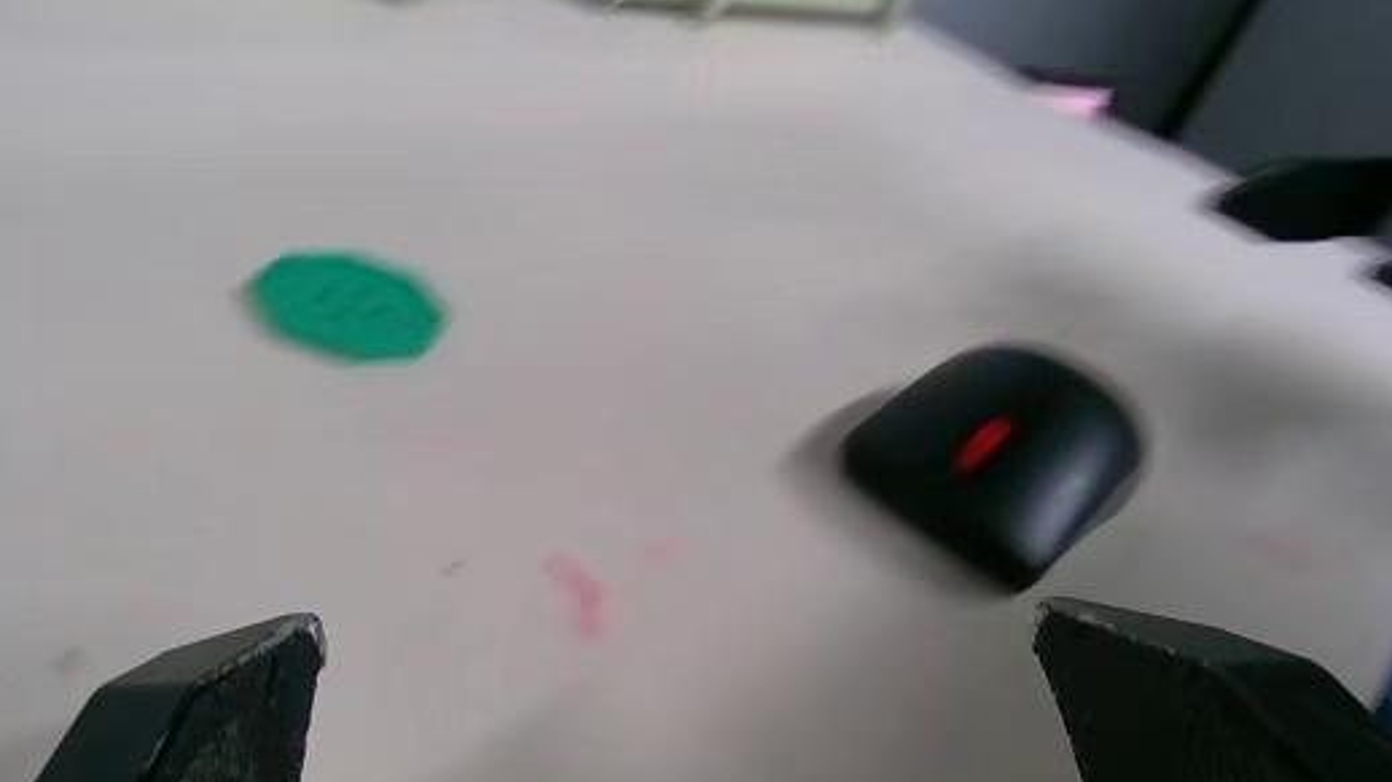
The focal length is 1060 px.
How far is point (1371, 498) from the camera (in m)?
0.348
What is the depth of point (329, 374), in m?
0.228
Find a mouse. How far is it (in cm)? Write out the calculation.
Location: (1001, 450)
Opposite edges: (908, 386), (1097, 518)
Size in the image = sqrt((1097 - 908)^2 + (518 - 386)^2) = 231 px
Actual size ≈ 5.6 cm
Depth = focal length * actual size / size in the image = 1060 * 5.6 / 231 = 25.7 cm
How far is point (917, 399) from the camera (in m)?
0.262
